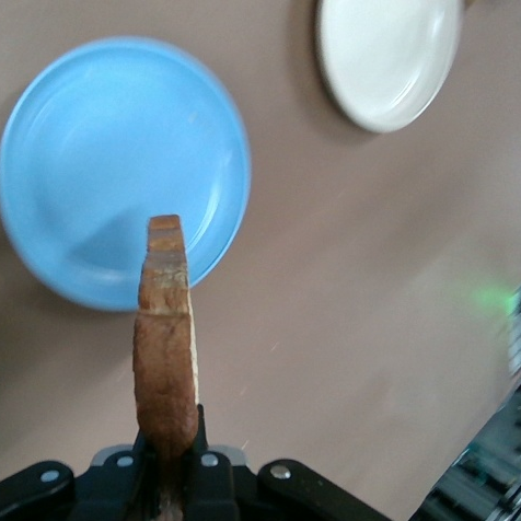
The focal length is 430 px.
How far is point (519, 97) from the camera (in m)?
0.568
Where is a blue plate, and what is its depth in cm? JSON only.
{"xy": [126, 134], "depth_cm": 31.7}
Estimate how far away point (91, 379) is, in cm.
37.7
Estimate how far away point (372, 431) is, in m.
0.626
